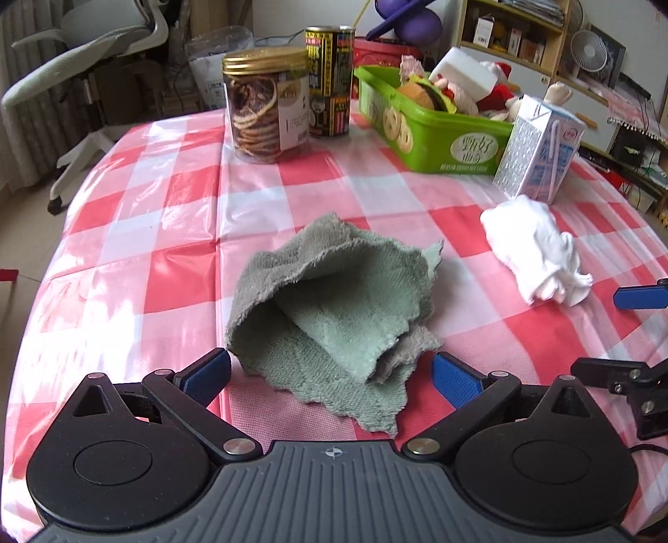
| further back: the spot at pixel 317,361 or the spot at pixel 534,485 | spot at pixel 317,361 |
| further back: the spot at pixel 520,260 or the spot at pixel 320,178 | spot at pixel 320,178 |
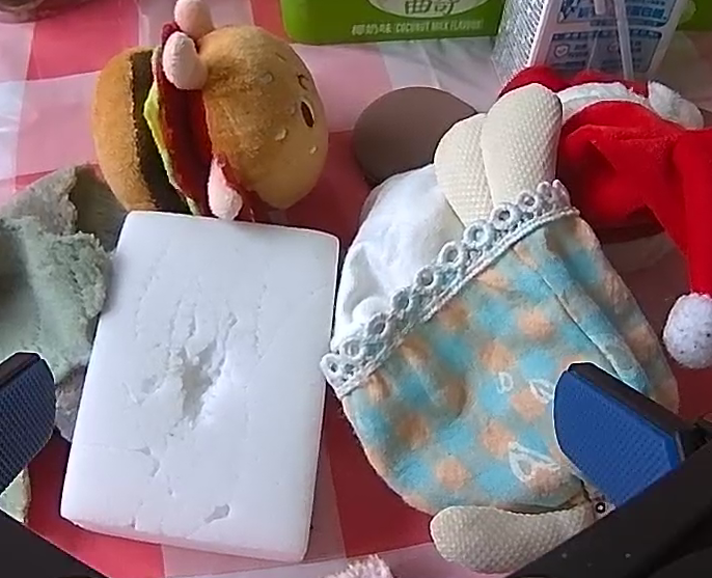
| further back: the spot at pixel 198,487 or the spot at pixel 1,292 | spot at pixel 1,292 |
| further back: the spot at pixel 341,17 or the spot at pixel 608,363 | spot at pixel 341,17 |
